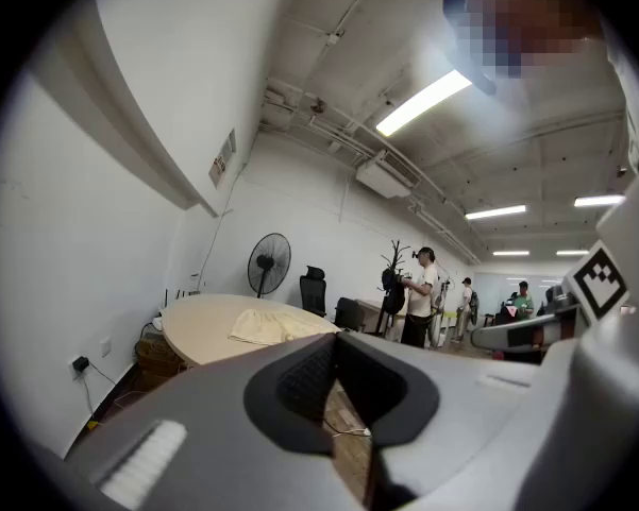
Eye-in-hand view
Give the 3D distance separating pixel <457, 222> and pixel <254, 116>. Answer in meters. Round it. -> 5.5 m.
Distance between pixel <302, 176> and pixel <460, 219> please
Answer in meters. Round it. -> 4.5 m.
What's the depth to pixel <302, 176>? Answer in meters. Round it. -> 2.5 m.
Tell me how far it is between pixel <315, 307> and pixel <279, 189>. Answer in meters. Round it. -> 1.8 m.
